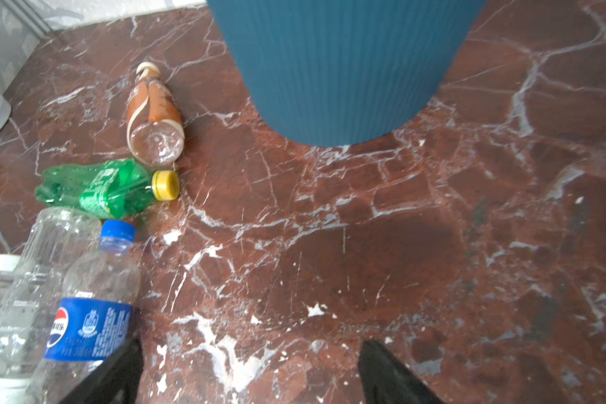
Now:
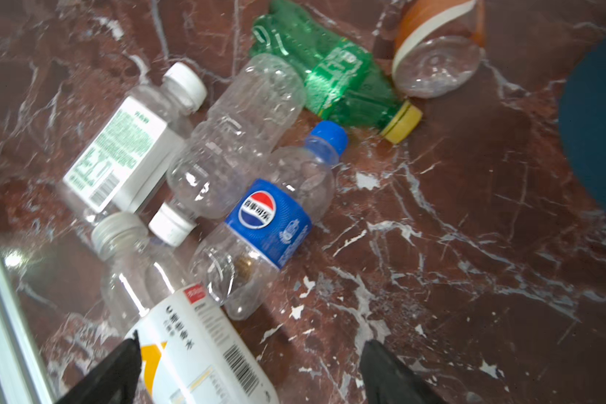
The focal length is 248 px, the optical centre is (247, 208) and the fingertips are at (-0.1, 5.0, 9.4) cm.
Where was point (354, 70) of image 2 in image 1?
[112, 178]
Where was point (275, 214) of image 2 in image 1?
[68, 320]
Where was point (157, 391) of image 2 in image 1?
out of view
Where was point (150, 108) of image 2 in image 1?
out of view
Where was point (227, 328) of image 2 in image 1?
out of view
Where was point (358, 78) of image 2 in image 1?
[115, 181]
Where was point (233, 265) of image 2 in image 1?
[43, 389]
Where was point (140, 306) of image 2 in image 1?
out of view
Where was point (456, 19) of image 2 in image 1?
[138, 115]
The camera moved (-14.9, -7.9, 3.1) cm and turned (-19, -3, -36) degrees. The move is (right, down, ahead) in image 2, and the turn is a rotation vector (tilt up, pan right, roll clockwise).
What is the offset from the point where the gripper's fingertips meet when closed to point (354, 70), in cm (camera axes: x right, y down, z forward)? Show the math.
Match in image 1: (112, 178)
Lens distortion: small
With the camera's turn undone = (112, 178) rotated by (19, 3, 36) degrees = (184, 11)
Parallax in x = 184 - 354 = -170 px
Pixels from centre = 184 - 247 = -63 px
Depth = (focal length × move right - pixels from centre × move ahead) / parallax = (248 × (-14.9) - (-63) × 3.1) / (-170) = (-3695.2 - (-195.3)) / (-170) = -3499.9 / (-170) = 20.6 cm
Right of the camera ≈ 9.0 cm
Down from the camera ≈ -10.8 cm
From the fingertips = (right, down, depth) - fingertips = (9.0, -10.8, 20.6) - (-0.1, 5.0, 9.4) = (9.1, -15.8, 11.2) cm
Would the fingertips close on that exact spot? no
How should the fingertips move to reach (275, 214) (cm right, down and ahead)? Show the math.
Match in image 1: (68, 320)
Lens distortion: small
With the camera's turn undone = (68, 320) rotated by (19, 3, 36) degrees = (84, 121)
Parallax in x = 84 - 275 = -191 px
Pixels from centre = 84 - 247 = -163 px
Depth = (focal length × move right - pixels from centre × move ahead) / parallax = (248 × (-14.9) - (-163) × 3.1) / (-191) = (-3695.2 - (-505.3)) / (-191) = -3189.9 / (-191) = 16.7 cm
Right of the camera = (x - centre x) × depth / focal length = (275 - 247) × 16.7 / 248 = 1.9 cm
Down from the camera = (y - centre y) × depth / focal length = (214 - 208) × 16.7 / 248 = 0.4 cm
From the fingertips = (right, down, depth) - fingertips = (1.9, 0.4, 16.7) - (-0.1, 5.0, 9.4) = (2.0, -4.6, 7.3) cm
Would the fingertips close on that exact spot? no
